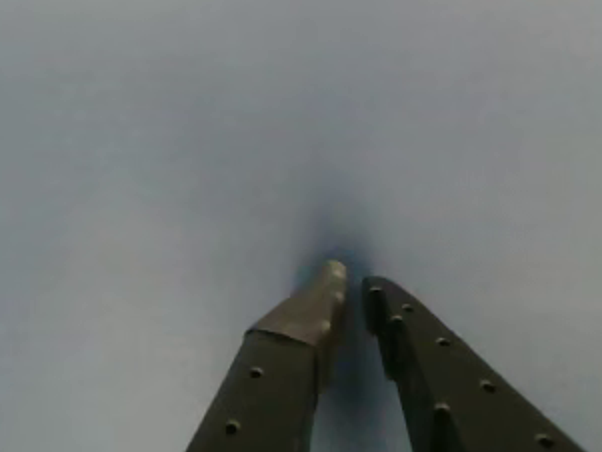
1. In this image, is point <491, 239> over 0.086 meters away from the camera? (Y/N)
Y
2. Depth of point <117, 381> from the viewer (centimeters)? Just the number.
12.9
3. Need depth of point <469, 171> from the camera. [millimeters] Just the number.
121
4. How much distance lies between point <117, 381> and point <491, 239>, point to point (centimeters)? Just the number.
9.8
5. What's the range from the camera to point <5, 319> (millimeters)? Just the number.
128
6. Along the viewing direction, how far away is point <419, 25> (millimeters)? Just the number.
117
